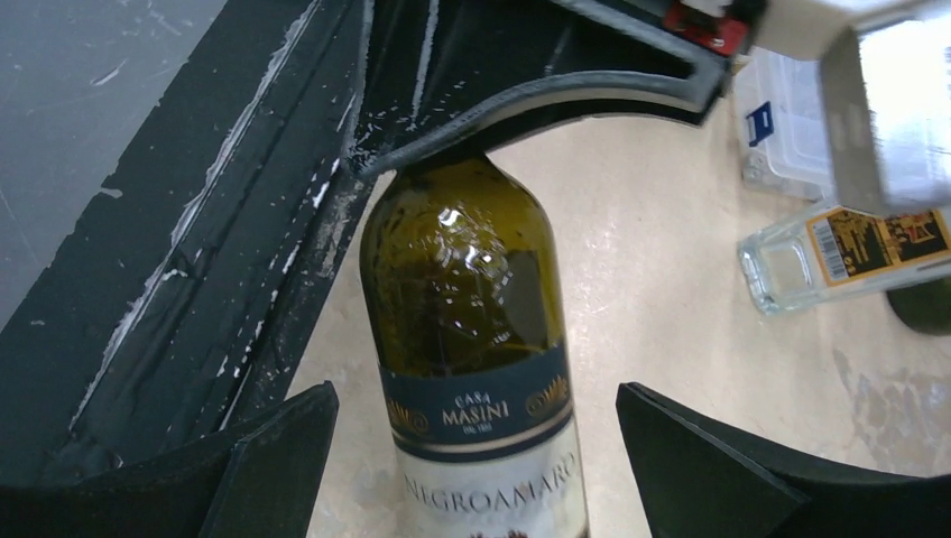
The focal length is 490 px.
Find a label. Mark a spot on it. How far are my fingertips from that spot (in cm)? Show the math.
Where the fingertips would meet: at (476, 395), depth ≈ 14.6 cm
Label: at (483, 425), depth ≈ 16.1 cm
Forward = object depth - fingertip depth = 16.1 - 14.6 = 1.5 cm
Right of the fingertips ≈ 0.2 cm
Down from the fingertips ≈ 1.4 cm
Total distance = √(forward² + right² + down²) = √(1.5² + 0.2² + 1.4²) = 2.1 cm
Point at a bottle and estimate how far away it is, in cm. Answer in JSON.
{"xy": [456, 249], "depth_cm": 15.4}
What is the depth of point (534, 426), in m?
0.17
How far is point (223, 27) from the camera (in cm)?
31.5
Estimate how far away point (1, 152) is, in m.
0.26
